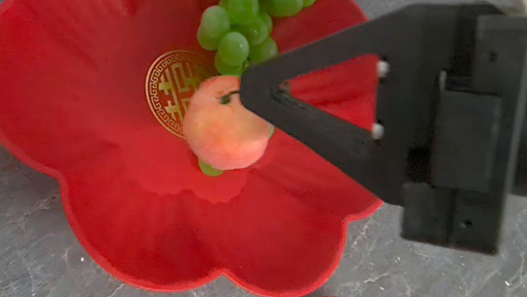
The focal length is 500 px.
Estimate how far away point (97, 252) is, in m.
0.217
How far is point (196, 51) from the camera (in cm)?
33.6
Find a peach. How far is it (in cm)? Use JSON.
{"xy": [227, 134], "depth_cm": 22.9}
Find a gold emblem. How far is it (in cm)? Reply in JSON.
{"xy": [178, 72], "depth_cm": 32.5}
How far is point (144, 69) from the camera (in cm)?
31.3
